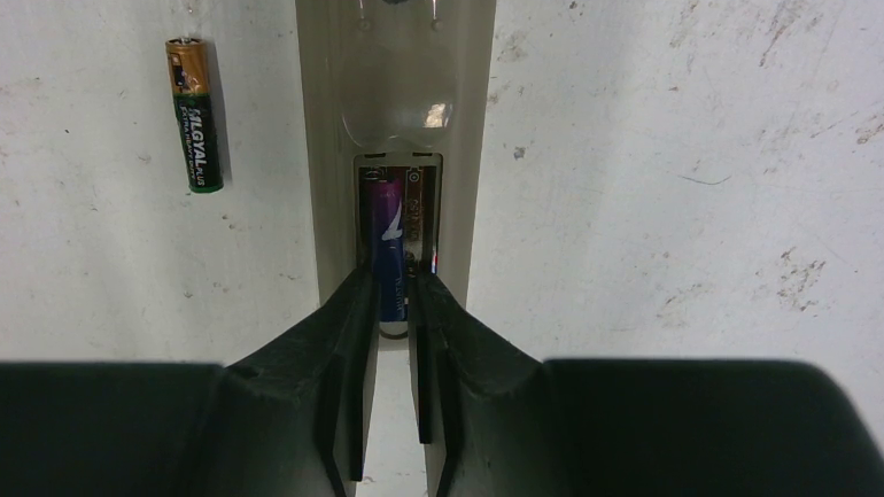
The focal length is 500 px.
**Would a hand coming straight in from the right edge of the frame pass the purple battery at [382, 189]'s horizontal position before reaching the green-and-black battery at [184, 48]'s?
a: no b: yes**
b

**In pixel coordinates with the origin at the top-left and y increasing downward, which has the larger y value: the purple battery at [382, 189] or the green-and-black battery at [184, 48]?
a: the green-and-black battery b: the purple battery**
b

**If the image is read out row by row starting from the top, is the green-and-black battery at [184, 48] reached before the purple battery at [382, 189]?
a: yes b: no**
a

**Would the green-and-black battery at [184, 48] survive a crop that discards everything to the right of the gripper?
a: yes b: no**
a

